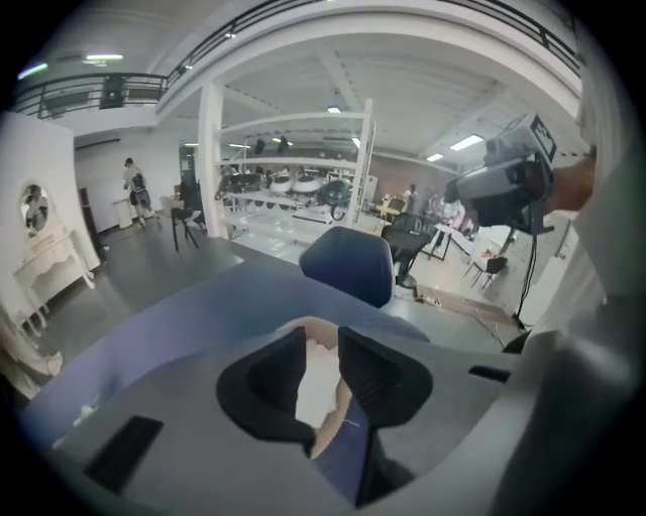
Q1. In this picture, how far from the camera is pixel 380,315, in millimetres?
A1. 371

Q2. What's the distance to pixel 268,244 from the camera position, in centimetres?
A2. 236.6

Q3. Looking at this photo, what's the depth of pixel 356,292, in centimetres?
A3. 63.9

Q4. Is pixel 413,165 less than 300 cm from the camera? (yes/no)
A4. No

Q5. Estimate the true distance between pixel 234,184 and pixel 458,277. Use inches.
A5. 157.0

